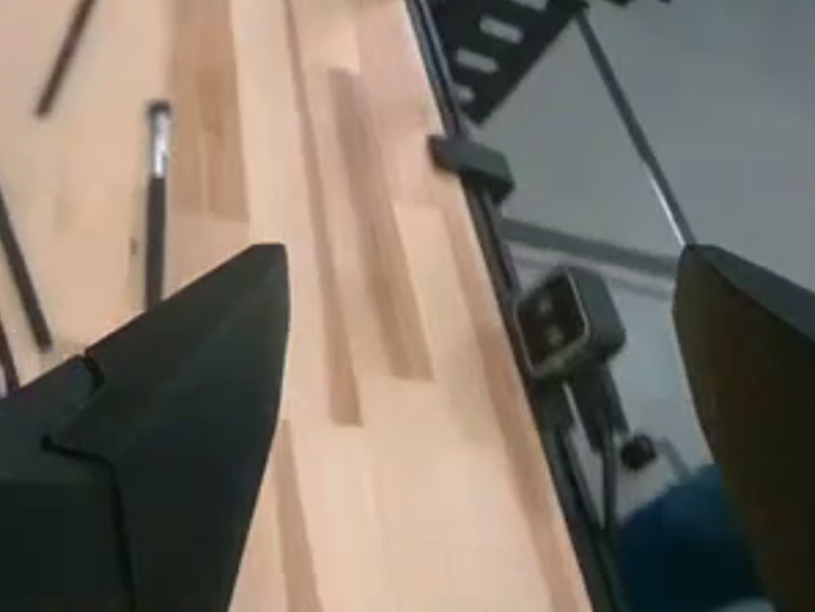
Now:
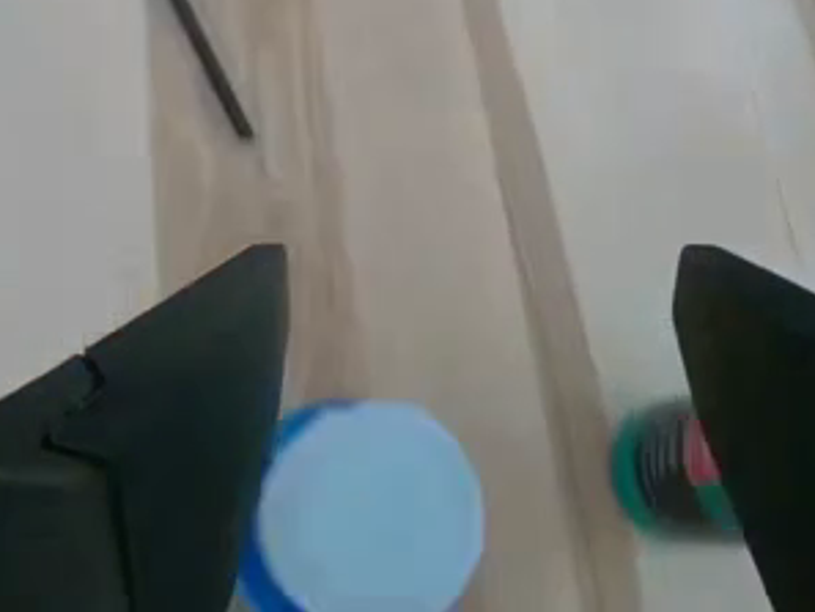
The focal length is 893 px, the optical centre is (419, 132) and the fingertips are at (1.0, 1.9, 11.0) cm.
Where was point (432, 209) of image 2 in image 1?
out of view
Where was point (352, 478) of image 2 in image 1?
out of view
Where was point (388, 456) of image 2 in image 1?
out of view
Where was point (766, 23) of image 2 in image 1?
[509, 546]
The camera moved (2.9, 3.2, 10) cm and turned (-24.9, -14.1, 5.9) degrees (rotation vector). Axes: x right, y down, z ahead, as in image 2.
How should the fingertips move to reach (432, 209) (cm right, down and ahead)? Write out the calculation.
In image 1: out of view, so can't triangulate
Depth ~ 23.5 cm
Right of the camera = (x - centre x) * depth / focal length = (432 - 419) * 23.5 / 893 = 0.3 cm
Down from the camera = (y - centre y) * depth / focal length = (209 - 132) * 23.5 / 893 = 2.0 cm
From the fingertips = (right, down, depth) - fingertips = (0.3, 2.0, 23.5) - (1.0, 1.9, 11.0) = (-0.7, 0.1, 12.5) cm
Between the fingers? no
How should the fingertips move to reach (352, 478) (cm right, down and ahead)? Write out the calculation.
In image 1: out of view, so can't triangulate
Depth ~ 12.0 cm
Right of the camera = (x - centre x) * depth / focal length = (352 - 419) * 12.0 / 893 = -0.9 cm
Down from the camera = (y - centre y) * depth / focal length = (478 - 132) * 12.0 / 893 = 4.6 cm
From the fingertips = (right, down, depth) - fingertips = (-0.9, 4.6, 12.0) - (1.0, 1.9, 11.0) = (-1.9, 2.7, 1.0) cm
Between the fingers? no
